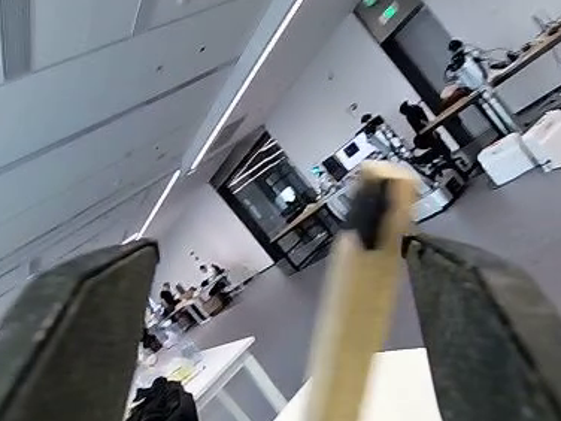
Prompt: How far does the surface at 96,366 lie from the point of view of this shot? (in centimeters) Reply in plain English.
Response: The distance between the lens and the surface at 96,366 is 7.4 centimeters.

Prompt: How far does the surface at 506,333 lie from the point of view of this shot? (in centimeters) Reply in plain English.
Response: The distance between the lens and the surface at 506,333 is 6.3 centimeters.

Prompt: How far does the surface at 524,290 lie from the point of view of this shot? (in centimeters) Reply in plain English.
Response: The distance between the lens and the surface at 524,290 is 6.8 centimeters.

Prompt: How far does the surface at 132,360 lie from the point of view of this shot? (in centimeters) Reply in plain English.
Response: The distance between the lens and the surface at 132,360 is 8.8 centimeters.

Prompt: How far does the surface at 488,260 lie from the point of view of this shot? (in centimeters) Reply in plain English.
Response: The distance between the lens and the surface at 488,260 is 7.5 centimeters.

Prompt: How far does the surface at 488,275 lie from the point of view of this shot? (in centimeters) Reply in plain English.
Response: The distance between the lens and the surface at 488,275 is 7.0 centimeters.

